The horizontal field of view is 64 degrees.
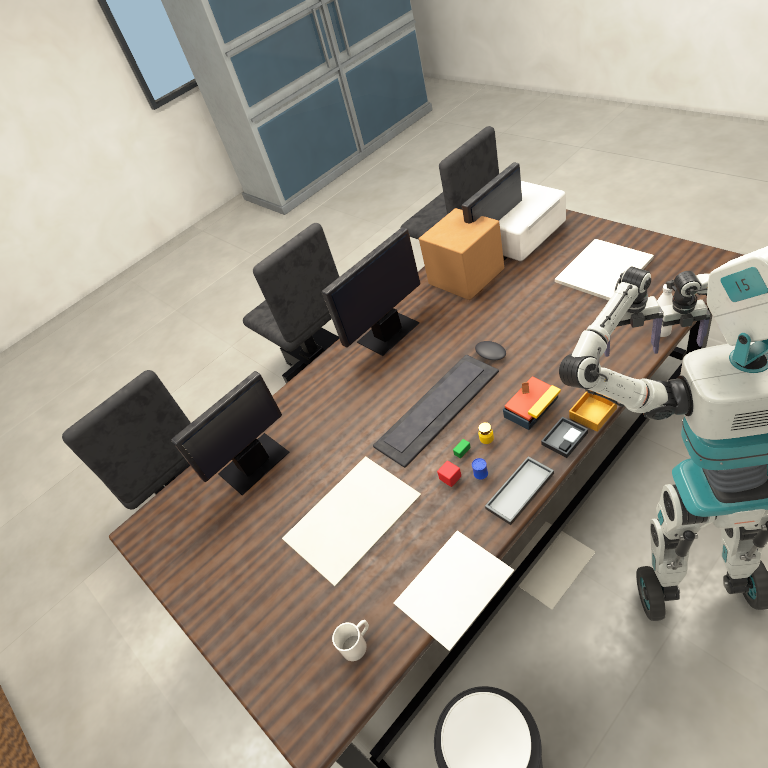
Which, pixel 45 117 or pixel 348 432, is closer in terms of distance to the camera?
pixel 348 432

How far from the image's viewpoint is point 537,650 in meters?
2.541

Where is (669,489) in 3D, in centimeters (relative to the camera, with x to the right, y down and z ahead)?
(92.1, 34.0, 199.0)

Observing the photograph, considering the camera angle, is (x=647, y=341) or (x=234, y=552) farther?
(x=647, y=341)

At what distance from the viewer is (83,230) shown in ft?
16.733

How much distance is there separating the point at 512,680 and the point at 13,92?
492.7cm

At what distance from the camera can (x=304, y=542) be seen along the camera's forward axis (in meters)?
2.244

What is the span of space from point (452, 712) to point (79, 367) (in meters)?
3.812

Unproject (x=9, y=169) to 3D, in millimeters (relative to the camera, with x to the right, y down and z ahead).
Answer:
(-2768, -1585, 4559)

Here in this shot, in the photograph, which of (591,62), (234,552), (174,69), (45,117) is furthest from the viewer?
(591,62)

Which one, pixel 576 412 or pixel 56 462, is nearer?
pixel 576 412

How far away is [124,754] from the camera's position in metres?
2.637

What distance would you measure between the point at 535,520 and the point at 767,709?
1.105m

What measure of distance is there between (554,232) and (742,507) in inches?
69.30

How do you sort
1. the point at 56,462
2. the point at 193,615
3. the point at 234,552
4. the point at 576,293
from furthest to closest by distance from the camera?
the point at 56,462, the point at 576,293, the point at 234,552, the point at 193,615

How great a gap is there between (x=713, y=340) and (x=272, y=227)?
360.9cm

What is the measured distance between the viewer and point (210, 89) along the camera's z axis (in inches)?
196.91

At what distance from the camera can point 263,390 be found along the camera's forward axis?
7.883ft

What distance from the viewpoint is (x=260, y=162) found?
17.089ft

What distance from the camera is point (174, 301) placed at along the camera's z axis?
495.1 cm

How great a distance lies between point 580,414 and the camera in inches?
92.59

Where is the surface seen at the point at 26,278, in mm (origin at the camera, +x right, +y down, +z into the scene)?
(-2862, -844, 4938)

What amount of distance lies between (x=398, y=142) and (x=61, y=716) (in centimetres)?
522.0
